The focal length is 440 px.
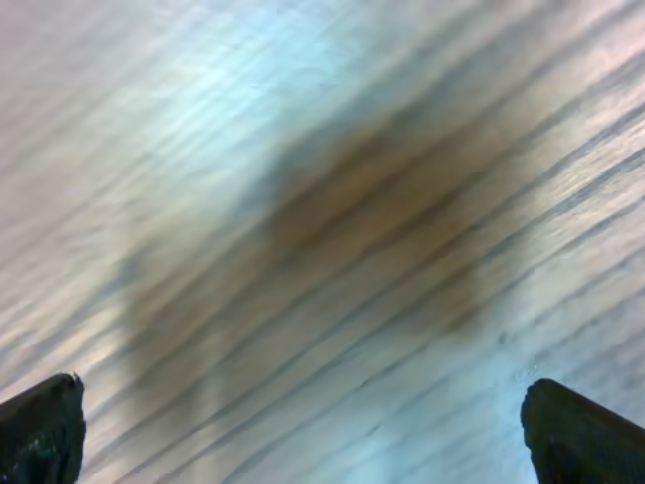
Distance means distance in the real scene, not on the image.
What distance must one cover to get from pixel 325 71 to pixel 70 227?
0.259 ft

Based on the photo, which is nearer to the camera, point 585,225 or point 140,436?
point 585,225

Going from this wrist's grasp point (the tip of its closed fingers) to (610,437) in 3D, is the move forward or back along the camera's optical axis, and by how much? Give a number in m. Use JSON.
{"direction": "back", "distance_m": 0.025}

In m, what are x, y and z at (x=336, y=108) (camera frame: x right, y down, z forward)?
(0.003, -0.032, 0.105)

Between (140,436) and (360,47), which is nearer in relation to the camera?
(360,47)

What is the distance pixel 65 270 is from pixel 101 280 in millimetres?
11

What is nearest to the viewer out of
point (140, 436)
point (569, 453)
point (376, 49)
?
point (569, 453)

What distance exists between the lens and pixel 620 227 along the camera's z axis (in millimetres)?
107

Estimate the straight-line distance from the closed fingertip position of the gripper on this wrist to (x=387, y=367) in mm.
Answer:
31

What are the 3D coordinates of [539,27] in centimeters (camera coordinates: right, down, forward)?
(4.9, -4.9, 9.9)

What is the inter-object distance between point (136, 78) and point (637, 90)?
0.119 meters

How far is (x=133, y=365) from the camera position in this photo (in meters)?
0.124

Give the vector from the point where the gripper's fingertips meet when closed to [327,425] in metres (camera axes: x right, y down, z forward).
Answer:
(0.003, 0.018, 0.029)

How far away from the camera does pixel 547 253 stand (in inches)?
4.32

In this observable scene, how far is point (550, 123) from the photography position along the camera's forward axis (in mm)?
103

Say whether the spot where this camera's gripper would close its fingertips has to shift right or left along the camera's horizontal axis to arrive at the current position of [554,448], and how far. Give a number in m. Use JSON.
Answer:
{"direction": "right", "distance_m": 0.047}

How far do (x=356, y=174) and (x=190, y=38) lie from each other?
52 millimetres

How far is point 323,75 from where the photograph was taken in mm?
104

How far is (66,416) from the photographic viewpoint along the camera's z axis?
3.46 inches

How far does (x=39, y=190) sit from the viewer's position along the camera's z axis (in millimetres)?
114

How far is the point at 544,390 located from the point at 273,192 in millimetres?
75

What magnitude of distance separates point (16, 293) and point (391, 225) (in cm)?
10.6

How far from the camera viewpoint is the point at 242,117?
10.7 cm

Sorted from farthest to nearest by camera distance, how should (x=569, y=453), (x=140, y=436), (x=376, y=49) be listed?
(x=140, y=436) > (x=376, y=49) > (x=569, y=453)

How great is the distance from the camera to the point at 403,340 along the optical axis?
0.117 meters

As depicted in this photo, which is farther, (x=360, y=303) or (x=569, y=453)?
(x=360, y=303)

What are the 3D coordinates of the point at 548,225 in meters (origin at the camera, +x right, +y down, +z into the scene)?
(0.056, -0.004, 0.108)
